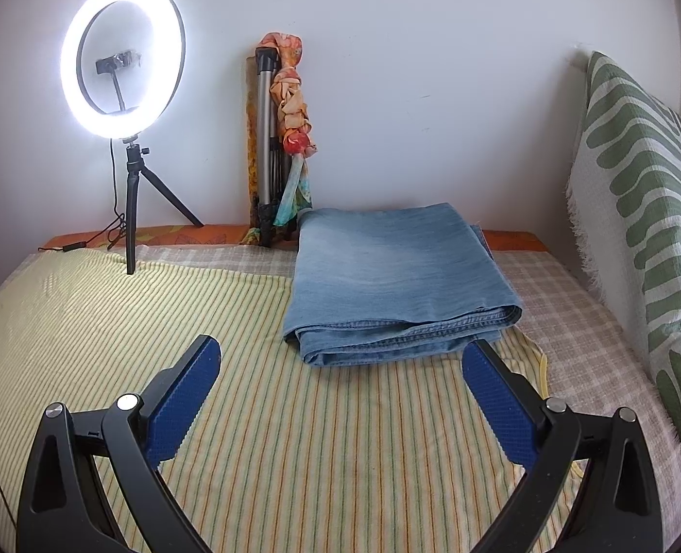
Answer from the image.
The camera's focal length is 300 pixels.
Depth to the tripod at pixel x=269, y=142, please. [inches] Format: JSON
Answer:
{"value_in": 15.0}
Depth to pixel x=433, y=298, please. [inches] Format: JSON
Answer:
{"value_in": 12.3}
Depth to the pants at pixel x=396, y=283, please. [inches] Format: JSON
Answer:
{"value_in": 13.2}
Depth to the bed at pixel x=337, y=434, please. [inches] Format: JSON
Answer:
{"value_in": 9.4}
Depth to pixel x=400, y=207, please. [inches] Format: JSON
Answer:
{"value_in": 20.6}
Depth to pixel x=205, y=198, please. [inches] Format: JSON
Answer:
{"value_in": 18.8}
